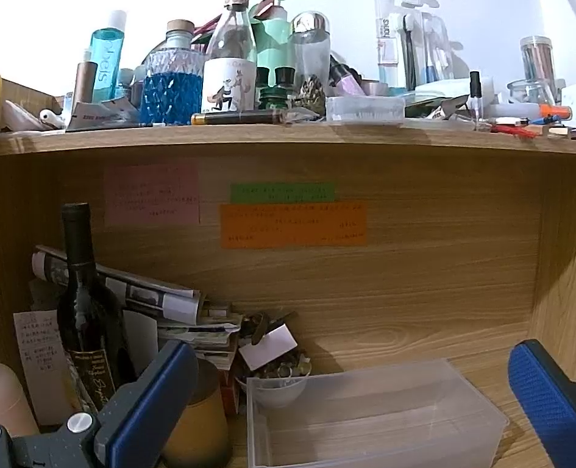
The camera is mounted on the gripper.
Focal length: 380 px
Is the dark wine bottle located at x=89, y=306 less than 6 inches away from where the picture was taken?
Answer:
no
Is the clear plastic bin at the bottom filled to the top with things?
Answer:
No, it looks empty.
What depth does the camera see the spot located at x=199, y=422 at? Spell it out.
Answer:
thirteen inches
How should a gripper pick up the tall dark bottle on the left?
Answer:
Grip it firmly around the body and keep it upright, since it may be breakable glass.
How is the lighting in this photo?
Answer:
The scene is brightly lit, with the white wall above the shelf looking especially bright.
How much is the distance from the spot located at x=199, y=422 to the dark wine bottle located at x=89, y=306? Spell it out.
Answer:
six inches
What's the depth of the shelf located at x=311, y=137 in this frame? Spell it out.
Answer:
eleven inches
